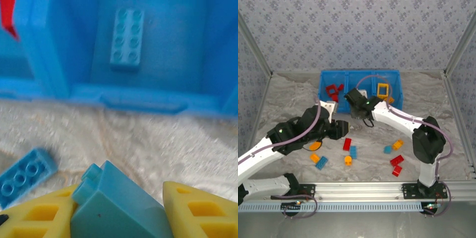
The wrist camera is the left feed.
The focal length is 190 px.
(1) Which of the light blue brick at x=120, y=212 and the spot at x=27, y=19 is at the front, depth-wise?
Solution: light blue brick at x=120, y=212
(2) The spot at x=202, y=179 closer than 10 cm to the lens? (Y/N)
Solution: N
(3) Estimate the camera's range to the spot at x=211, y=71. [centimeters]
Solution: 18.5
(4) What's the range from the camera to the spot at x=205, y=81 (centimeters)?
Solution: 19.9
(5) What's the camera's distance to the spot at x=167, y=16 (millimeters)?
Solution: 227
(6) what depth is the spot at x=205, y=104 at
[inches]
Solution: 6.3
